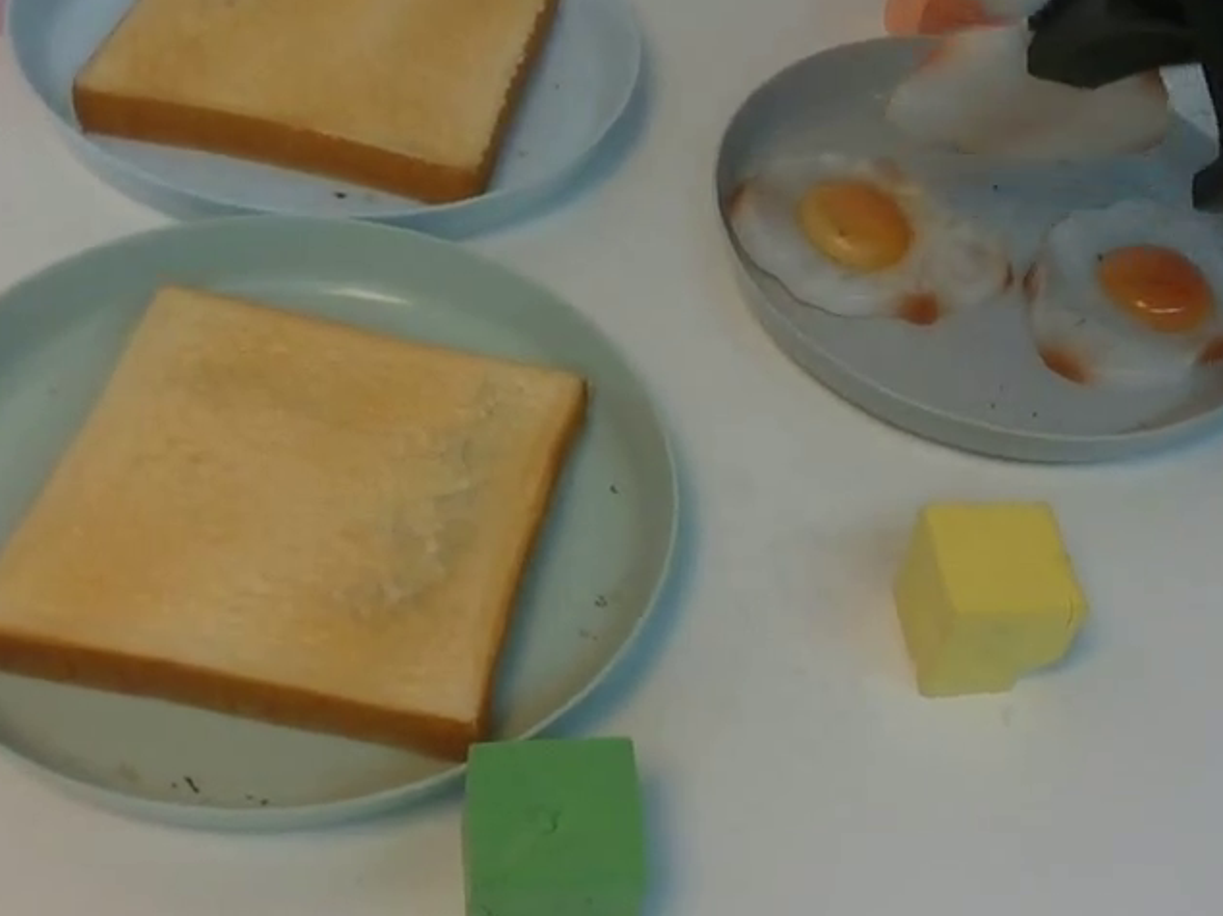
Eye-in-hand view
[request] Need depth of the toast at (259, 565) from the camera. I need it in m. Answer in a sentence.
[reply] Looking through the camera, the toast at (259, 565) is about 0.384 m away.
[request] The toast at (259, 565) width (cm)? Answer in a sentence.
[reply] The physical width of the toast at (259, 565) comes out to 10.8 cm.
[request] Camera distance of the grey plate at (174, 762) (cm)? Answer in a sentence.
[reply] The grey plate at (174, 762) is at a depth of 37.8 cm.
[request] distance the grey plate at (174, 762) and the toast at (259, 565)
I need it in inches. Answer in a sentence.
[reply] The grey plate at (174, 762) and the toast at (259, 565) are 1.8 in apart.
